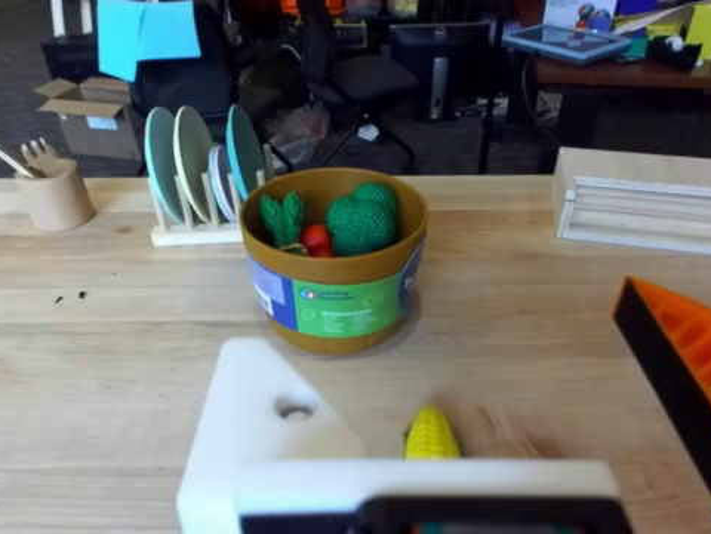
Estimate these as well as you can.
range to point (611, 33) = 5.1 feet
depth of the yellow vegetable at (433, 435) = 1.0 feet
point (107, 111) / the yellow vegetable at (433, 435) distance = 9.1 feet
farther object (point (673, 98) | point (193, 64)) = point (673, 98)
